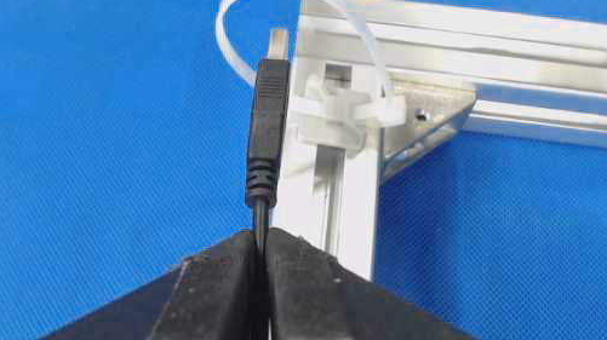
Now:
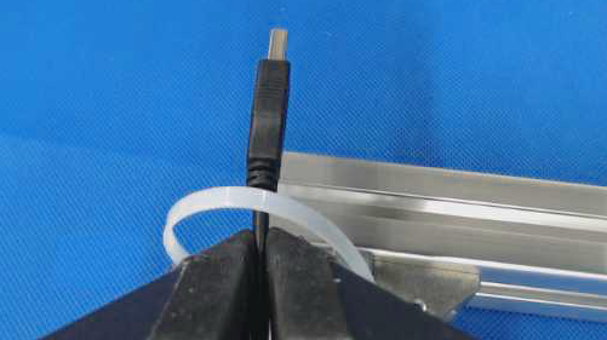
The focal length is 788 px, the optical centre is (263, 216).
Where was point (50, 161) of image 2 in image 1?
[101, 8]
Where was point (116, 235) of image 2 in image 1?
[161, 69]
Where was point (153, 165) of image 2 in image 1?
[192, 13]
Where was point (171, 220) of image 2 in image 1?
[221, 6]
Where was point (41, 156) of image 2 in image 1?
[94, 4]
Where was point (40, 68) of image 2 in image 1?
out of view
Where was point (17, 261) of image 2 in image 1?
[76, 89]
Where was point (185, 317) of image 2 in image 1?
on the gripper
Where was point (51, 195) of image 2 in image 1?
[103, 36]
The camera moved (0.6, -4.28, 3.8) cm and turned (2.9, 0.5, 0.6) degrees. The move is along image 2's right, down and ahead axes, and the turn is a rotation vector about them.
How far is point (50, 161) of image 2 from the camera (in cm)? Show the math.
Match in image 1: (101, 8)
Lens distortion: small
Corrected for the turn = (101, 8) rotated by (-2.9, -0.5, -0.6) degrees = (94, 52)
Disparity in y = 52 - 161 = -109 px
Pixels from centre = 52 - 216 = -164 px
Depth = (focal length × move down - pixels from centre × move ahead) / disparity = (788 × (-4.28) - (-164) × 3.8) / (-109) = (-3372.64 - (-623.2)) / (-109) = -2749.44 / (-109) = 25.2 cm
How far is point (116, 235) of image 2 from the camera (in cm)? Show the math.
Match in image 1: (161, 69)
Lens distortion: small
Corrected for the turn = (161, 69) rotated by (-2.9, -0.5, -0.6) degrees = (154, 111)
Disparity in y = 111 - 235 = -124 px
Pixels from centre = 111 - 216 = -105 px
Depth = (focal length × move down - pixels from centre × move ahead) / disparity = (788 × (-4.28) - (-105) × 3.8) / (-124) = (-3372.64 - (-399)) / (-124) = -2973.64 / (-124) = 24.0 cm
